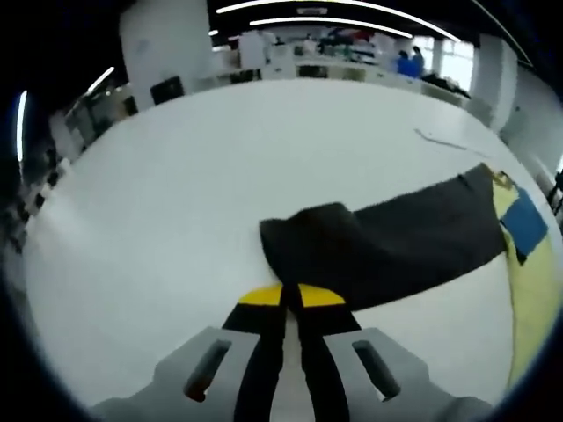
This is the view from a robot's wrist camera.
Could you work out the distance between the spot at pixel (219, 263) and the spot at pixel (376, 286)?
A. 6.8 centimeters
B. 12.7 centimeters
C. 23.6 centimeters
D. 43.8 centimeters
B

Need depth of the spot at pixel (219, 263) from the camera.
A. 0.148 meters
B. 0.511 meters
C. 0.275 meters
A

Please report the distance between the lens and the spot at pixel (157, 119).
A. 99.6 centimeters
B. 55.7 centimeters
B

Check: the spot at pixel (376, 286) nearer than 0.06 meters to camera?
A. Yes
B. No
B

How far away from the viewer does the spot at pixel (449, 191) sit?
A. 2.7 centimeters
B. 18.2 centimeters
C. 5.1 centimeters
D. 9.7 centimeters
B

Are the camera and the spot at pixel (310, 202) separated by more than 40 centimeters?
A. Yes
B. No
B

